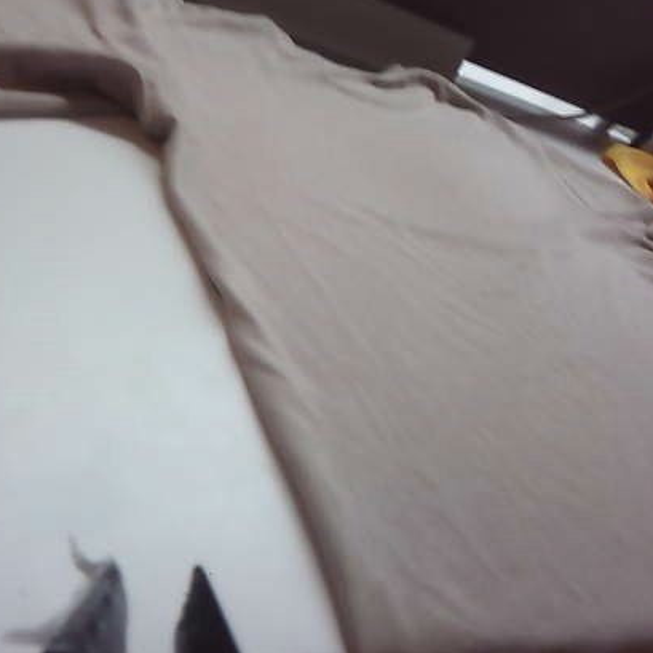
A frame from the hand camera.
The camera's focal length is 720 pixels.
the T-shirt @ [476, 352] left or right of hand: right
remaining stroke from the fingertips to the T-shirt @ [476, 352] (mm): 281
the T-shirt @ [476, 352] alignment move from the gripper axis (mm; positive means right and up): (150, -144)
